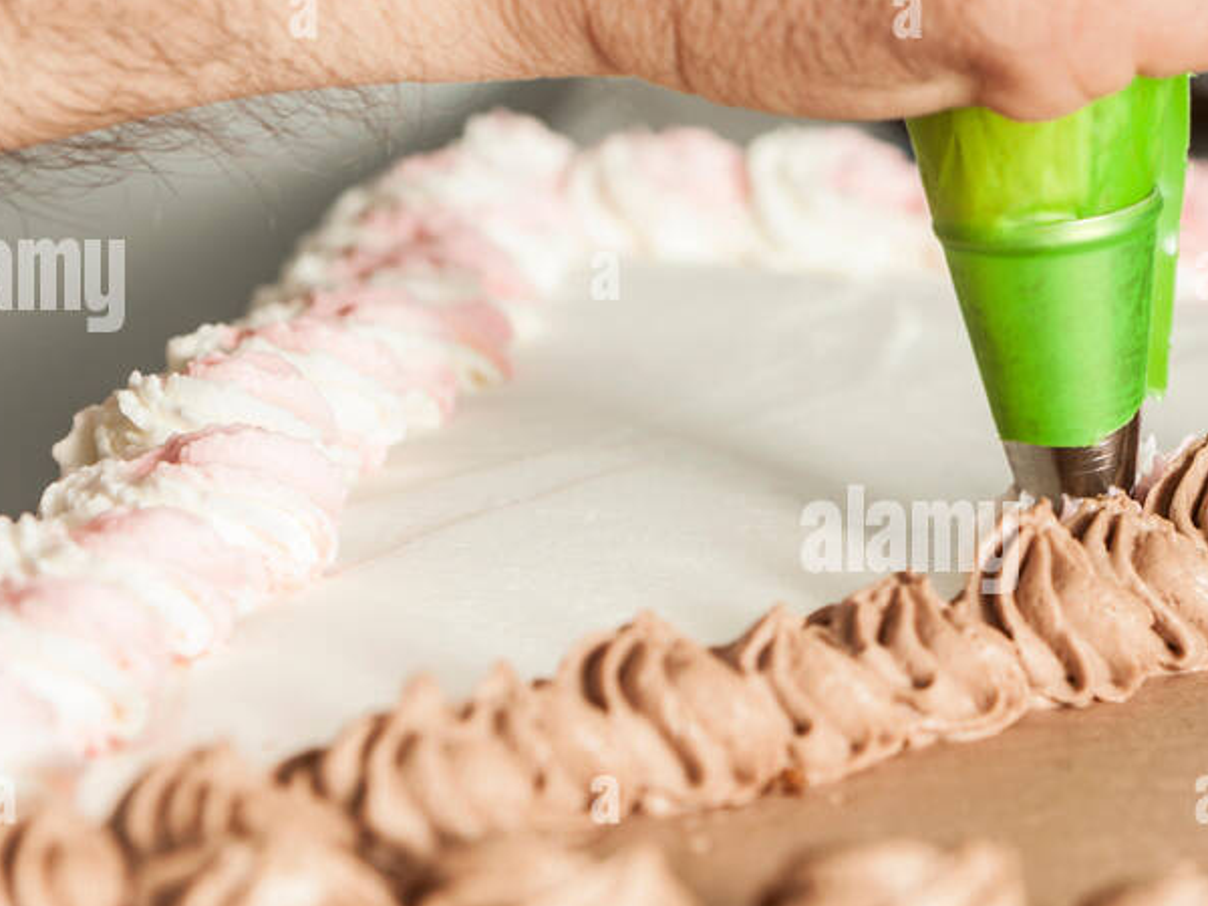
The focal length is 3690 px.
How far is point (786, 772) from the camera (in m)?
0.495
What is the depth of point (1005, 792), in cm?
49.2
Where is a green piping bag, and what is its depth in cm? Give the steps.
Position in the image: (1064, 266)
Edge pixels: (1058, 121), (1074, 492)
Size in the image = √((1074 − 1058)² + (492 − 121)²) = 371 px
Actual size ≈ 5.3 cm
Depth = focal length × actual size ÷ size in the image = 3690 × 5.3 ÷ 371 = 52.7 cm
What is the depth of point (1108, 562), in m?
0.529
